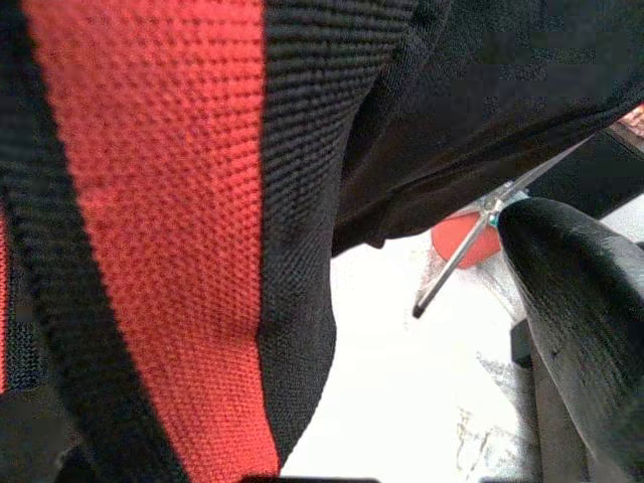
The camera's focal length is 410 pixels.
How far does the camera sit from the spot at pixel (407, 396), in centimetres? 82.6cm
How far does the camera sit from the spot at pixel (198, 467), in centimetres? 6.5cm
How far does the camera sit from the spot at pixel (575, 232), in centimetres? 7.5cm
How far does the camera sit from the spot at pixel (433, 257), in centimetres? 98.4cm
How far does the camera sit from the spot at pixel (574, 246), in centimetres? 7.3cm
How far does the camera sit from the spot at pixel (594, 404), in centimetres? 6.5cm
